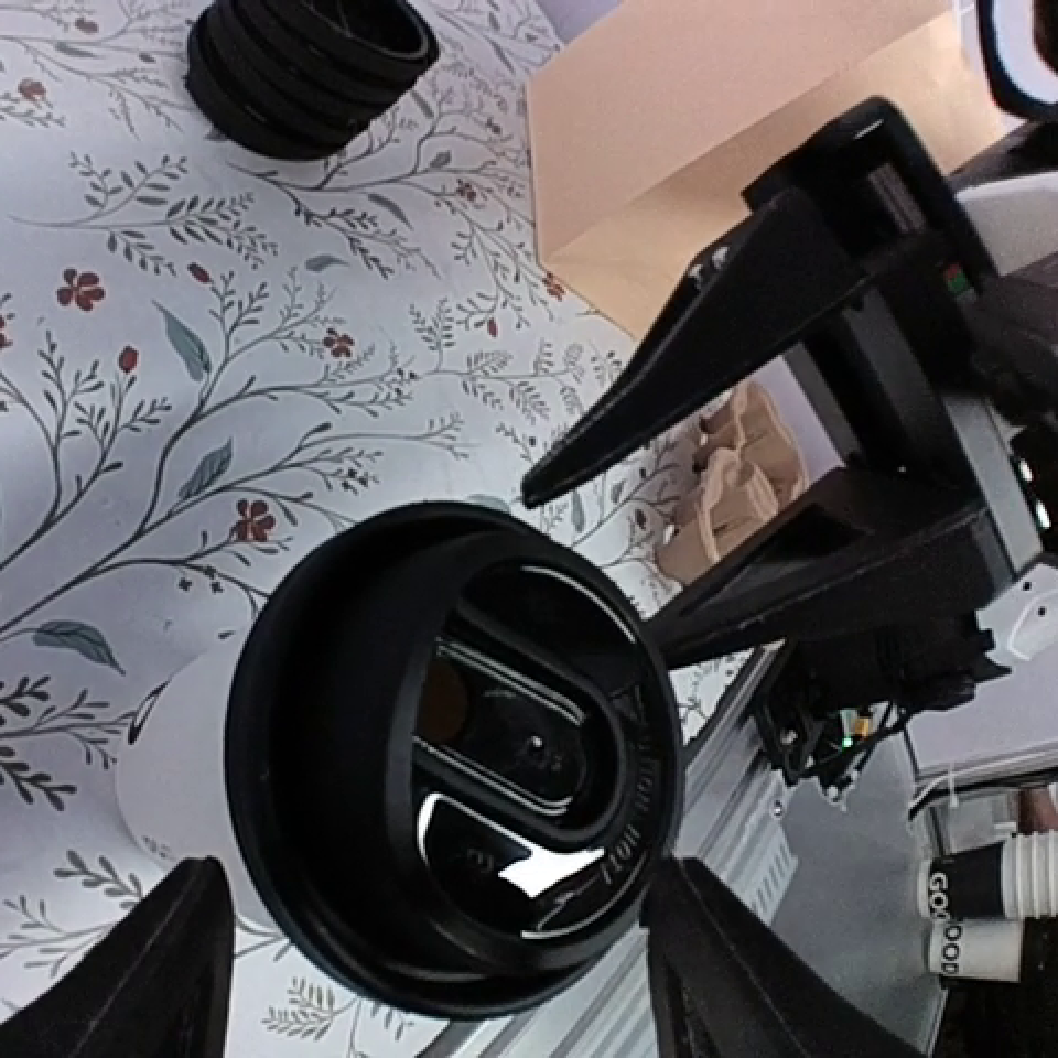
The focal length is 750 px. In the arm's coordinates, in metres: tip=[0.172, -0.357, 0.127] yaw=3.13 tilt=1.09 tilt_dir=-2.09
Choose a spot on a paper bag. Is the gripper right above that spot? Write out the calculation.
Paper bag: pixel (677, 98)
Going straight down, the gripper lands at: (441, 898)
Offset right in the picture ≈ 0.179 m
Offset up in the picture ≈ 0.373 m
Picture right, in the arm's axes = (cos(yaw), sin(yaw)) = (cos(3.13), sin(3.13)) = (-1.000, 0.012)
Picture up, in the arm's axes = (-sin(yaw), cos(yaw)) = (-0.012, -1.000)
Move = offset right × picture right + offset up × picture up = 0.179 × (-1.000, 0.012) + 0.373 × (-0.012, -1.000) = (-0.183, -0.371) m
New position = tip + move = (0.172, -0.357) + (-0.183, -0.371) = (-0.011, -0.728) m
Distance to move = √((-0.183)² + (-0.371)²) = 0.414 m
Lined up (within 0.02 m)? 0.414 ≥ 0.02, so no
